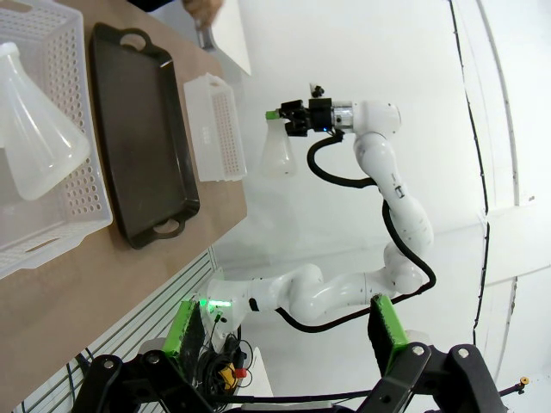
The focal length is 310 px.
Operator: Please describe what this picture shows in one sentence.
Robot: A sideways view shows a white robot arm holding a pale flask near a brown table that carries a dark two-handled tray and white perforated baskets, with green-tipped gripper fingers in the foreground.
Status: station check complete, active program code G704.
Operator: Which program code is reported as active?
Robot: The active program code is G704.
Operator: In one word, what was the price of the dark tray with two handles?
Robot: Unknown
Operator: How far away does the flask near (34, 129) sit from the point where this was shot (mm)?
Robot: roughly 242 millimeters
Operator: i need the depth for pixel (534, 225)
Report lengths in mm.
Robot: roughly 1462 millimeters
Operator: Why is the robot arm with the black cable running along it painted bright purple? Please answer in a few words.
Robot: It is white, not purple.
